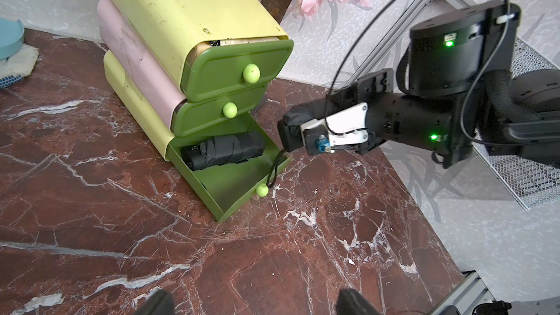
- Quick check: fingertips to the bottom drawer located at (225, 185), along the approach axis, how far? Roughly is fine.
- The fingertips would draw level with the bottom drawer located at (225, 185) after a forward move of 12 inches.
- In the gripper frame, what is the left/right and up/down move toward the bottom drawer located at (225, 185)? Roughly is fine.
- In the gripper frame, pointing the fingers straight at the bottom drawer located at (225, 185) calls for a shift of 2 inches left and 4 inches down.
